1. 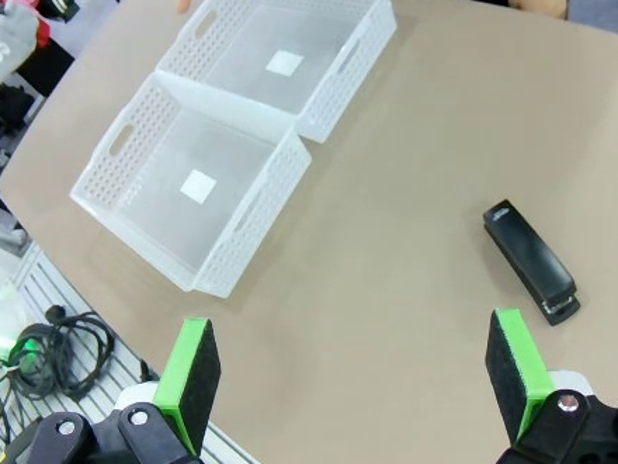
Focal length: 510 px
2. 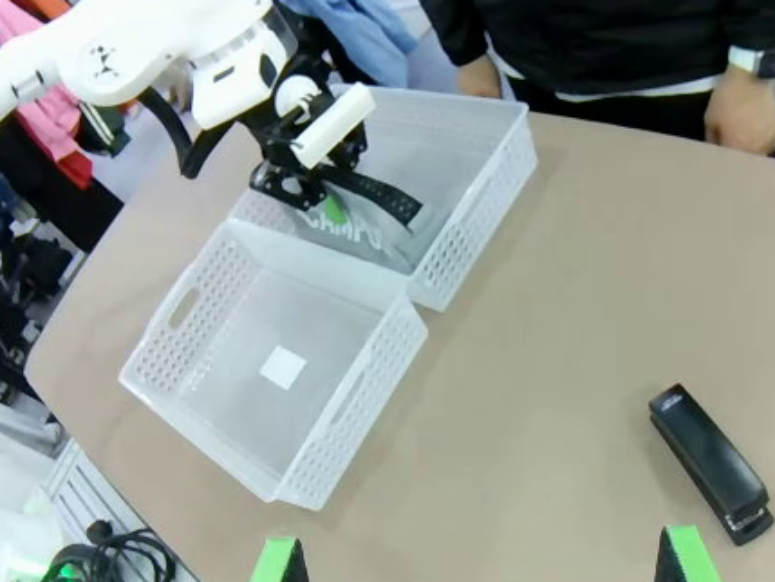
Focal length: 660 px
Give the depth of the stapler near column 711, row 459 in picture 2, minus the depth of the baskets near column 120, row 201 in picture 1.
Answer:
-29.2 cm
